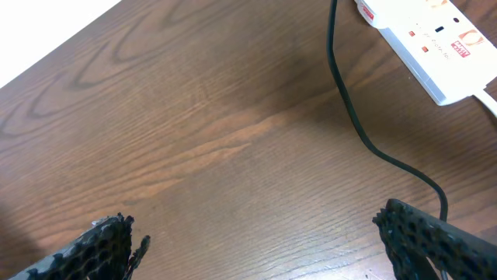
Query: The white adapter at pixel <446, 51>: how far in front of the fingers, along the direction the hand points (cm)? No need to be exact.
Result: Looks like 19 cm.
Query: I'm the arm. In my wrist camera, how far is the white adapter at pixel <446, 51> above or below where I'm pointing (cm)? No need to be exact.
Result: You need 5 cm up.
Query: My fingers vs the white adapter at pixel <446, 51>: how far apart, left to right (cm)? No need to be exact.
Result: Close to 20 cm right.
